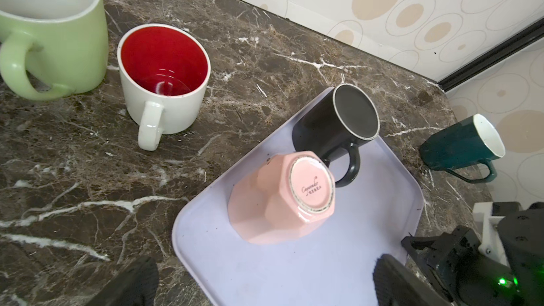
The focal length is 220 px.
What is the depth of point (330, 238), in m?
0.309
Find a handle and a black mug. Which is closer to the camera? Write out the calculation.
Handle: pixel (149, 131), depth ≈ 20.4 cm
Black mug: pixel (338, 125), depth ≈ 26.3 cm
Compare the depths: 20.4 < 26.3
Answer: handle
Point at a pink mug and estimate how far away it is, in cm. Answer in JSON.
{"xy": [281, 203], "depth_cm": 18.2}
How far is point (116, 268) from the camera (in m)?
0.204
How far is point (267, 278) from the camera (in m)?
0.254
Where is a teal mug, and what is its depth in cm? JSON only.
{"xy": [468, 144], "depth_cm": 40.3}
